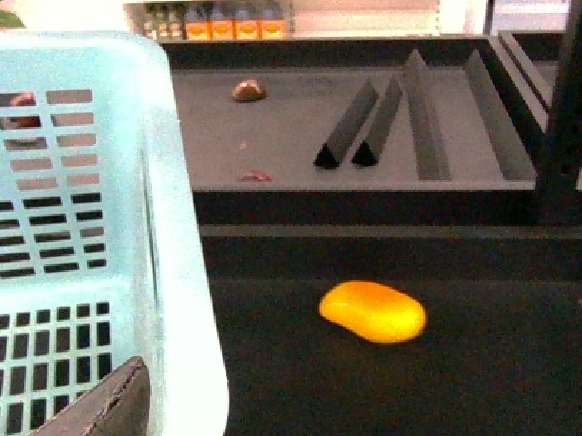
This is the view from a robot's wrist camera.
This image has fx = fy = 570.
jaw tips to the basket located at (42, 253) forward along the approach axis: 11.1 inches.
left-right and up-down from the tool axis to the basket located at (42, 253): Left: 8.8 inches; down: 5.4 inches.
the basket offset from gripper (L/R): Left: 8.8 inches.
